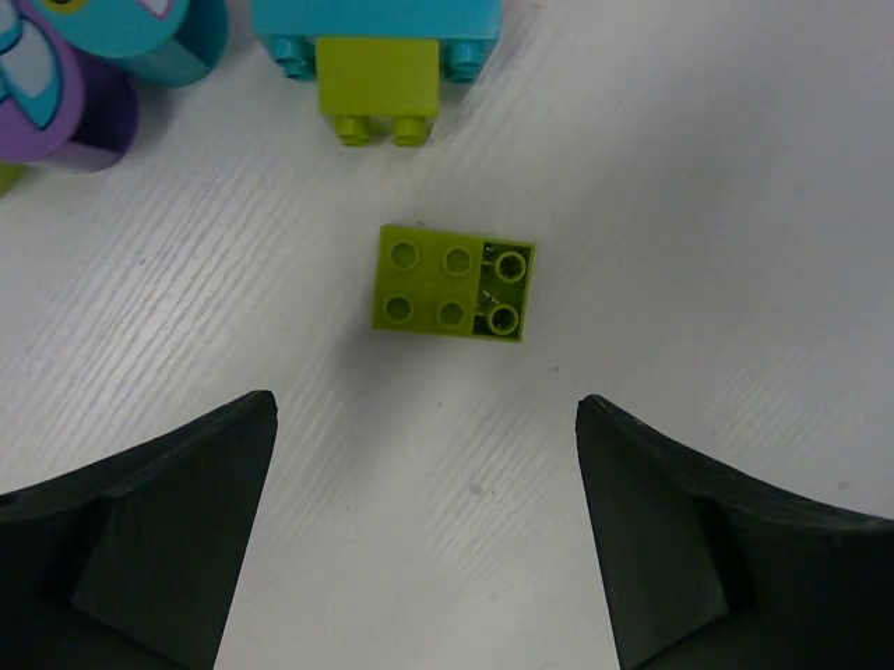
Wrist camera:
The real width of the lime green brick at (450, 284) is roughly 3 cm.
The distance from the white table at (727, 168) to the lime green brick at (450, 284) is 10 cm.
At its longest, the lime green brick at (450, 284) measures roughly 5 cm.
The lime green brick at (450, 284) has a depth from the camera of 16 cm.
Of the cyan brick at (379, 21) and the white table at (727, 168), the one nearer the lens is the cyan brick.
